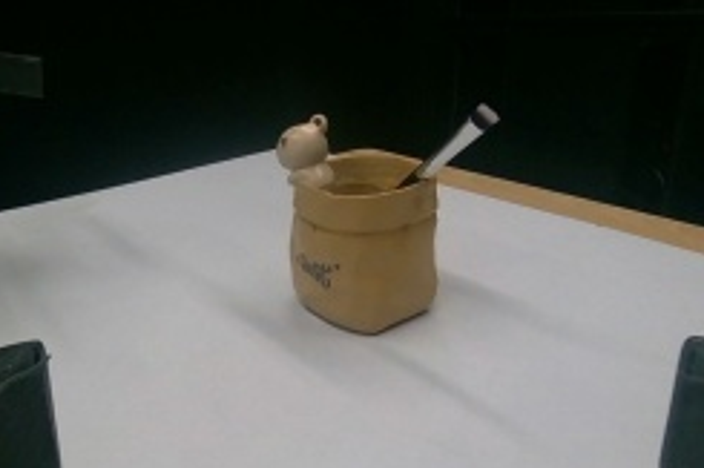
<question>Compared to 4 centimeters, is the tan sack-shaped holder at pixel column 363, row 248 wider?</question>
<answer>yep</answer>
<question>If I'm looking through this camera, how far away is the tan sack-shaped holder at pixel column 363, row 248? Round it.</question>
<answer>31 centimeters</answer>
